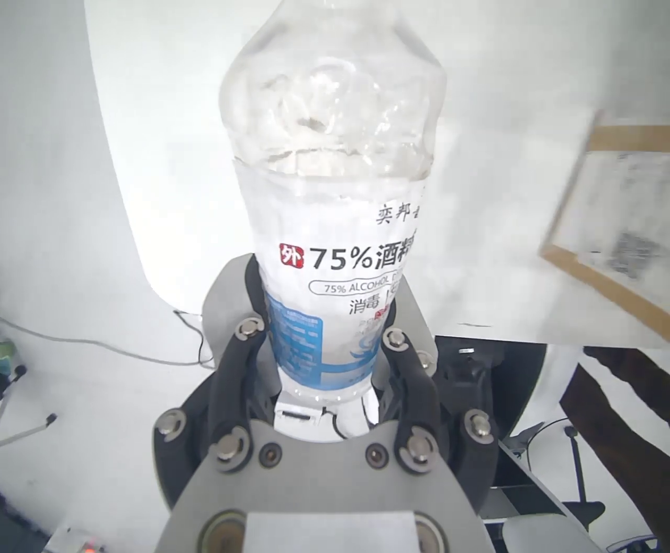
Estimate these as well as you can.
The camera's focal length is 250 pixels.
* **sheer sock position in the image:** sheer sock not found
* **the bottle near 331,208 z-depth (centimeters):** 6
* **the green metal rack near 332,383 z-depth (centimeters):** no green metal rack in view
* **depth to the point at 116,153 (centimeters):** 21
